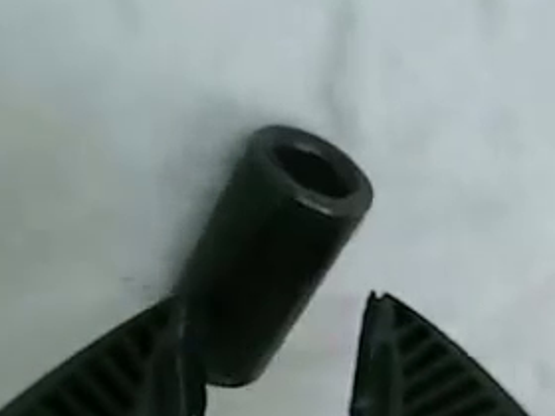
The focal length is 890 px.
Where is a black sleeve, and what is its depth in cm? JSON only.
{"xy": [270, 248], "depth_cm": 11.8}
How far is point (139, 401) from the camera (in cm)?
11.3
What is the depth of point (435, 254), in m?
0.133
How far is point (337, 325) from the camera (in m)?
0.137
